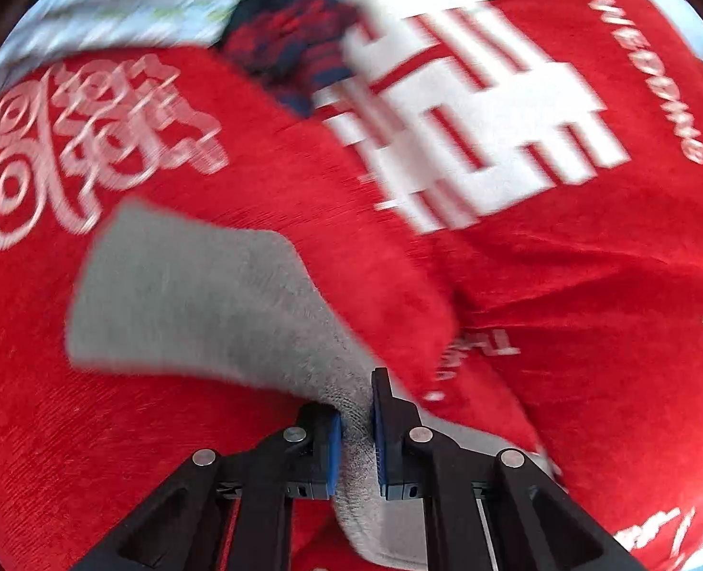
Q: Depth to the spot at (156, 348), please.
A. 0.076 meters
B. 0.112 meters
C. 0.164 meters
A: B.
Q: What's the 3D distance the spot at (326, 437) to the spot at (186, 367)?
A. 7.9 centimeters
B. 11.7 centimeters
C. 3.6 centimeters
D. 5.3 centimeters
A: A.
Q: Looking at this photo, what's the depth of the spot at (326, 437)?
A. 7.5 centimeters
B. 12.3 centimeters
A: A.
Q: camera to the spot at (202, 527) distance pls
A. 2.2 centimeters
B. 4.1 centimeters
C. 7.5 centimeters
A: B.
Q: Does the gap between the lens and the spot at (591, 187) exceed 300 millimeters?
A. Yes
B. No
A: B.
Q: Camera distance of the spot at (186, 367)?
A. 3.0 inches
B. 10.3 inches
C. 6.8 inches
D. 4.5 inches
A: D.
